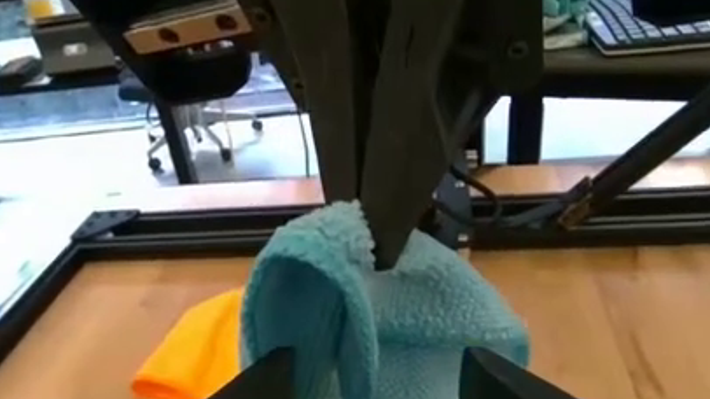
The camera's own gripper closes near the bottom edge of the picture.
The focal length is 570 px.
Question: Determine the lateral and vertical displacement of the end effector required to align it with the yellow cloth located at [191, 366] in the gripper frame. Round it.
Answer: Shift 5 inches left and 6 inches down.

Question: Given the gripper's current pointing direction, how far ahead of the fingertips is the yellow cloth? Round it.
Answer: About 12 inches along the axis.

